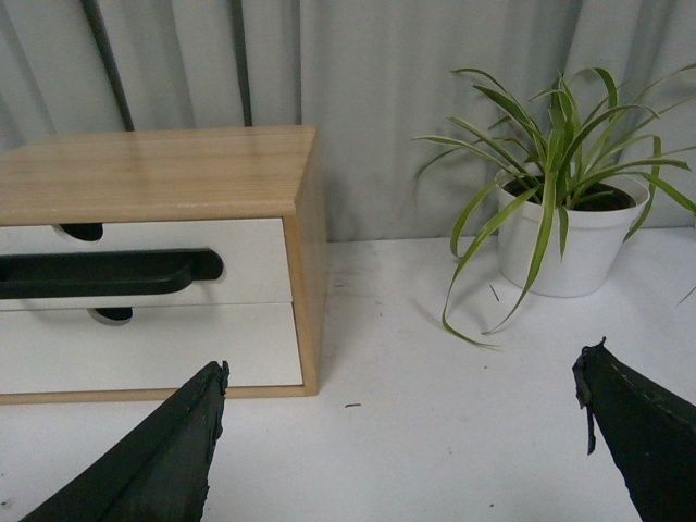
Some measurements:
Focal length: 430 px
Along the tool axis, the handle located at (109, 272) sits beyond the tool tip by 205 mm.
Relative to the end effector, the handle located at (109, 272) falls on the left.
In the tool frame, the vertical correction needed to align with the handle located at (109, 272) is 99 mm down.
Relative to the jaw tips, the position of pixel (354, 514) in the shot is lower.
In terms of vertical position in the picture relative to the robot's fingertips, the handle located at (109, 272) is further up.
